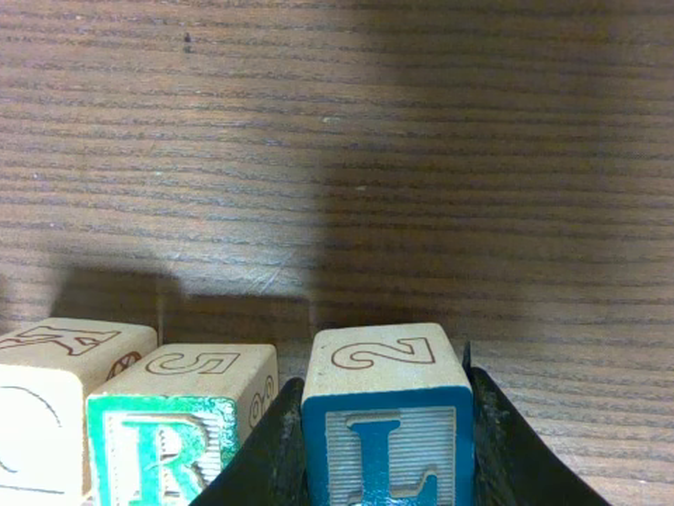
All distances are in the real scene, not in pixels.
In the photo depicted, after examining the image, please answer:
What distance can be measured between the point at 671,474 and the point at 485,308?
66 mm

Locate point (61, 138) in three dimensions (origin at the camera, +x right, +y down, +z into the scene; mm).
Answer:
(-67, -28, 117)

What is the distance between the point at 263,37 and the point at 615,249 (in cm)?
9.8

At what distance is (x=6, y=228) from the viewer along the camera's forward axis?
0.122 metres

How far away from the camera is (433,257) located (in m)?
0.110

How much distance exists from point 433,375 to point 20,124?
115 millimetres

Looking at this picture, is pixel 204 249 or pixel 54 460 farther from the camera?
pixel 204 249

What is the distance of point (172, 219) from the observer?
11.6 cm

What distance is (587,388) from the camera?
109 millimetres

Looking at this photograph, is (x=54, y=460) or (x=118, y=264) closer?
(x=54, y=460)

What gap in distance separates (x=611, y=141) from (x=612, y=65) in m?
0.017

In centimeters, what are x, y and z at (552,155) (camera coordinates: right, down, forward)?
(5.1, -2.3, 10.4)

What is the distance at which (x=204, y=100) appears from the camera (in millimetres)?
112

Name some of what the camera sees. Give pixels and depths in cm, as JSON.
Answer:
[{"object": "cream block", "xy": [9, 409], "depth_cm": 9.4}]

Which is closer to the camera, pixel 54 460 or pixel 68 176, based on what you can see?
pixel 54 460

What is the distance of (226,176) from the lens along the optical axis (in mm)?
113

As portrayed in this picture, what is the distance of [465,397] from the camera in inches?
3.08

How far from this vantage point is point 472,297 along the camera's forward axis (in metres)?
0.110
